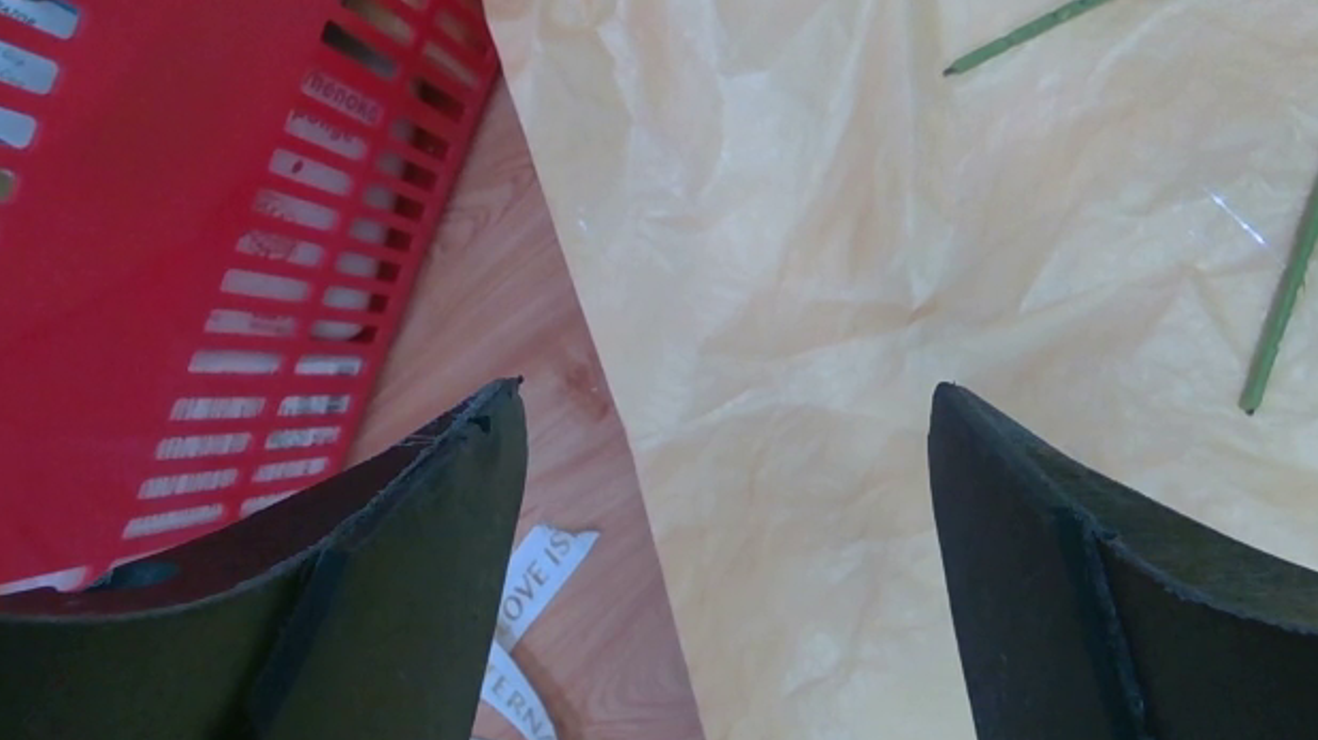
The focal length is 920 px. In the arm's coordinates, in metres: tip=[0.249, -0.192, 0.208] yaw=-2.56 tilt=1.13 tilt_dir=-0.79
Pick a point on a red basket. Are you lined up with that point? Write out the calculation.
Red basket: pixel (129, 216)
Spot straight below the gripper: (931, 444)
Error right in the picture ≈ -0.209 m
Error up in the picture ≈ 0.061 m
Picture right, in the arm's axes = (cos(yaw), sin(yaw)) = (cos(-2.56), sin(-2.56)) = (-0.836, -0.549)
Picture up, in the arm's axes = (-sin(yaw), cos(yaw)) = (0.549, -0.836)
Move = error right × picture right + error up × picture up = -0.209 × (-0.836, -0.549) + 0.061 × (0.549, -0.836) = (0.208, 0.064) m
Goal = tip + move = (0.249, -0.192) + (0.208, 0.064) = (0.457, -0.128) m
Length of the move = √(0.208² + 0.064²) = 0.218 m
Lined up (within 0.02 m)? 0.218 ≥ 0.02, so no
